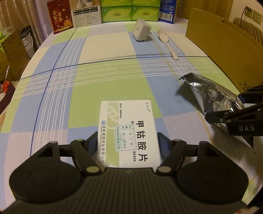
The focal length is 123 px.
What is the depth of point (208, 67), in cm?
28.0
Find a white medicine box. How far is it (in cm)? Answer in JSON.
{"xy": [131, 118], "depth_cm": 15.2}
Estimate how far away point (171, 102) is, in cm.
20.5
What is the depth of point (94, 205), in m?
0.036
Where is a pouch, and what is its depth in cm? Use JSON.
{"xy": [210, 92], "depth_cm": 16.3}
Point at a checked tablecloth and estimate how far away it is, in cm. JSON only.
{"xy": [102, 77], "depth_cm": 24.4}
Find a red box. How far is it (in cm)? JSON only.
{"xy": [60, 16], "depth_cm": 36.7}
